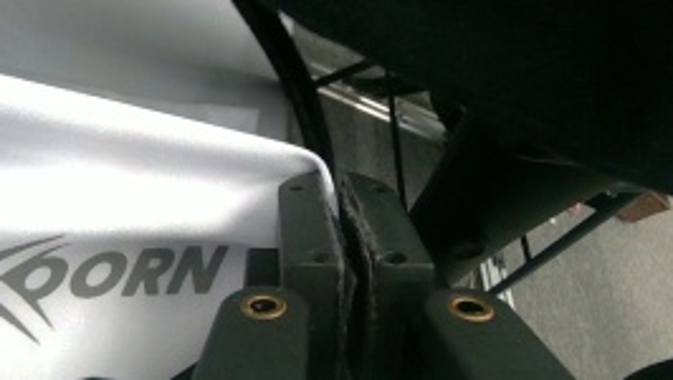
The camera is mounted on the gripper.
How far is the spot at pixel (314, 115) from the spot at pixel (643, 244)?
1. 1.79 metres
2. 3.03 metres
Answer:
1
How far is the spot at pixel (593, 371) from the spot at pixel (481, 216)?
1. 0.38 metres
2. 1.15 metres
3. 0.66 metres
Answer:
2
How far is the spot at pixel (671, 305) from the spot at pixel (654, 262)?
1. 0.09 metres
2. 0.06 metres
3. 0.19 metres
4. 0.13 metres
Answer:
4
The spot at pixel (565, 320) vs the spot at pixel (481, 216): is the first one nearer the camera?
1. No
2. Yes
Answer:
1
